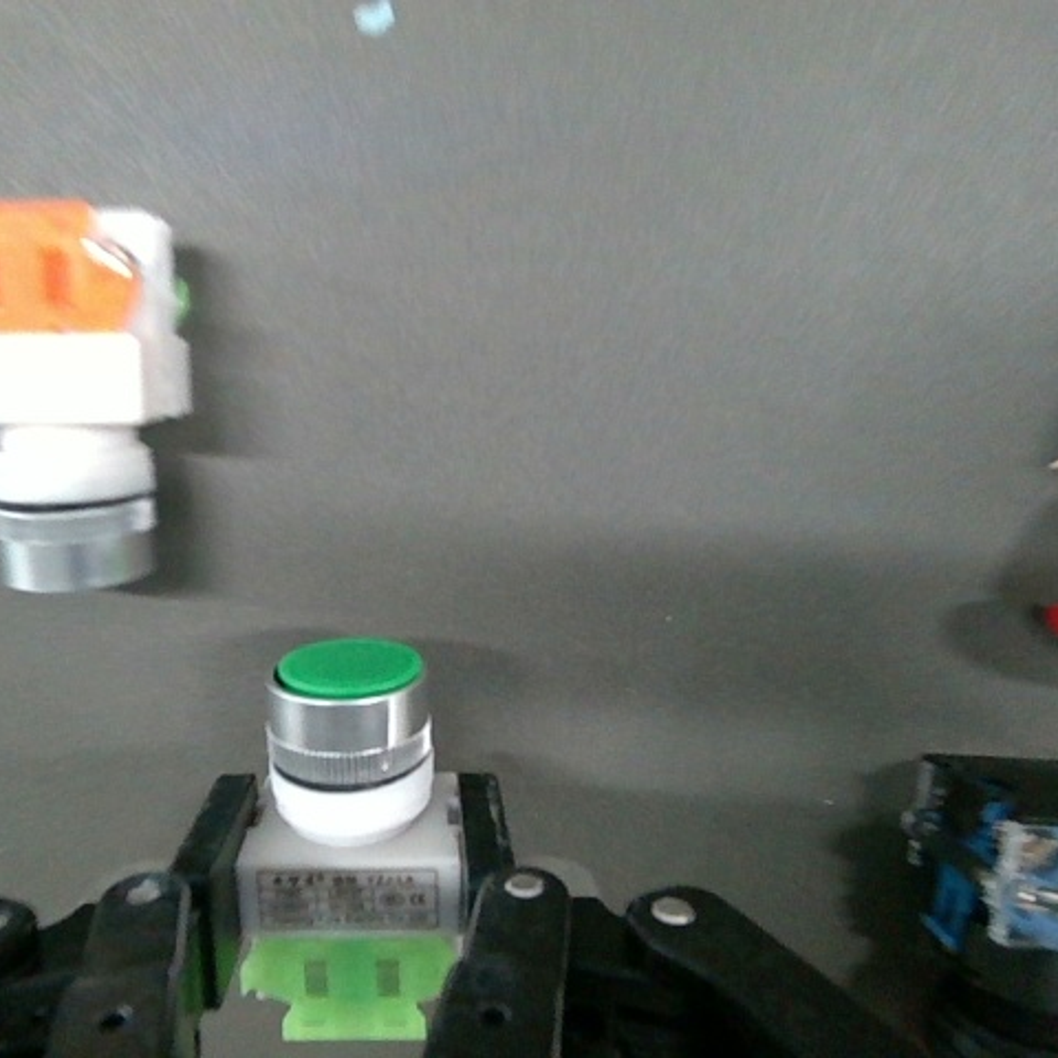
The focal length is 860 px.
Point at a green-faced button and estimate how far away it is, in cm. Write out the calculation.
Location: (340, 671)
Edges: (276, 670), (422, 670)
Apparent span = 422 - 276 = 146 px
Physical span ≈ 2.5 cm
Depth = focal length * physical span / apparent span = 860 * 2.5 / 146 = 14.7 cm
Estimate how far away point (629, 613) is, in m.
0.172
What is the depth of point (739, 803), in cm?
18.0
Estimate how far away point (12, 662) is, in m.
0.177
